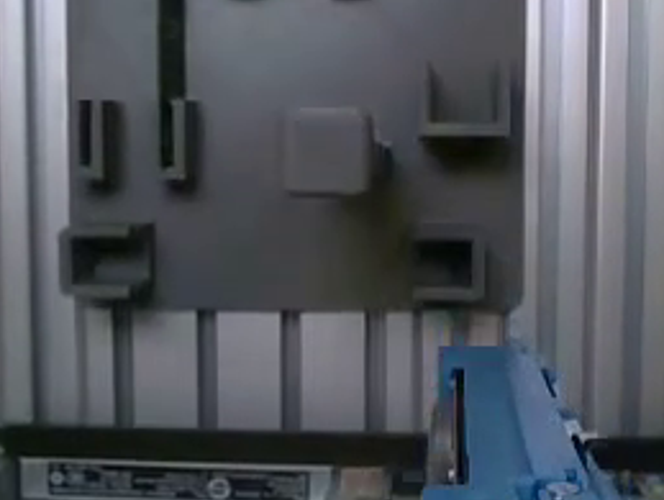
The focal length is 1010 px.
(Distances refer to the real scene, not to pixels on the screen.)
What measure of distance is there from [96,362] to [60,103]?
120 millimetres

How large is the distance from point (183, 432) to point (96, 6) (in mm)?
195

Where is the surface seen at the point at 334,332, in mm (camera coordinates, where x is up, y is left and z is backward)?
(-38, -2, -467)

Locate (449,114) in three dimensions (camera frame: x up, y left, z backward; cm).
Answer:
(6.1, -5.4, -44.8)

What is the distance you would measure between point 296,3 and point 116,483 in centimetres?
22.9

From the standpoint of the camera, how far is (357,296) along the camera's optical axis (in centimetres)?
46.0

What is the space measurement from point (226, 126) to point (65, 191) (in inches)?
3.22

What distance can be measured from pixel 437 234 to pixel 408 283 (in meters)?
0.027

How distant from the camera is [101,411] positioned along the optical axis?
480mm

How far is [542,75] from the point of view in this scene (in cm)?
45.0

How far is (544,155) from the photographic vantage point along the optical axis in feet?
1.484

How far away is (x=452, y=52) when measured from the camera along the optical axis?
1.465 ft

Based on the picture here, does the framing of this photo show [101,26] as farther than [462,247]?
Yes

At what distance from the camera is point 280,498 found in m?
0.454

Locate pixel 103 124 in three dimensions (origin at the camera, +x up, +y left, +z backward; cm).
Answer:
(5.4, 9.8, -44.7)

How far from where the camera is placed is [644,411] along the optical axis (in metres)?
0.456

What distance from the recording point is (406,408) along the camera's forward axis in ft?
1.532

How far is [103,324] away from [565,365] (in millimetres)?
215

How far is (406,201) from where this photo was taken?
0.455 meters

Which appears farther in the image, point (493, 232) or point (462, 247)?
point (493, 232)
